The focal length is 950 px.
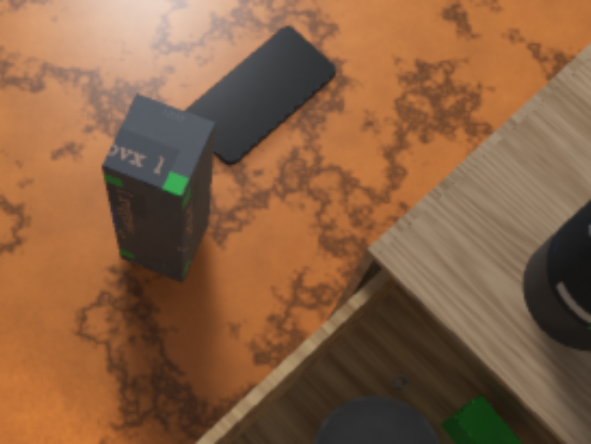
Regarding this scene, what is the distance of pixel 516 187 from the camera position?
2.031 feet

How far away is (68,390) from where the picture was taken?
85.7 cm

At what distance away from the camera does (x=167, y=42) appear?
39.24 inches

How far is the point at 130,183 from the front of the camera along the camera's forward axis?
71.2 centimetres

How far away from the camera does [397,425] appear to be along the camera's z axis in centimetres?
70.5
